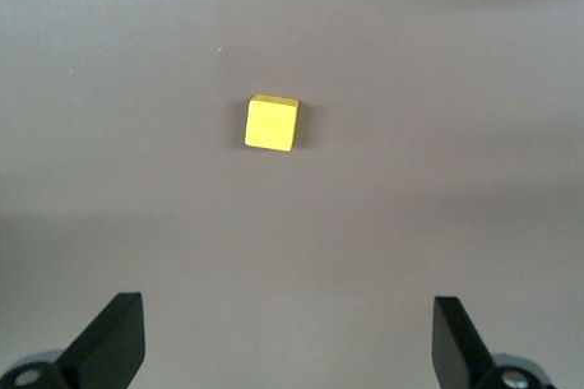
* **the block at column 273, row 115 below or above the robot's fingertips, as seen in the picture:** above
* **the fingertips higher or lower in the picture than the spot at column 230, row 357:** higher
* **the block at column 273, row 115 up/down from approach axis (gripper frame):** 0.033 m up
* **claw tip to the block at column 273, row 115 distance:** 0.369 m
